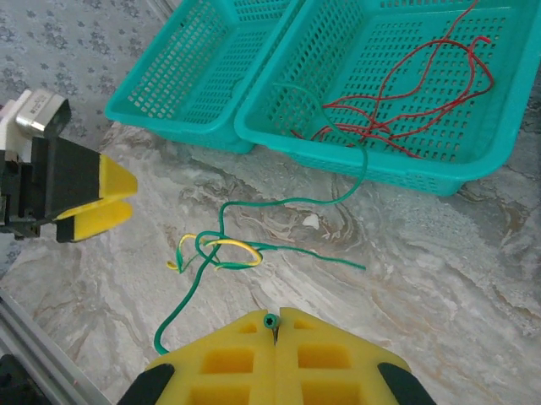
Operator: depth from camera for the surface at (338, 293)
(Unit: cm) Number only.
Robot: 34.0
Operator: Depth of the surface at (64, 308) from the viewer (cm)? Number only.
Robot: 49.5
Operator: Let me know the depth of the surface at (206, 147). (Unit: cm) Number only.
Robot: 53.4
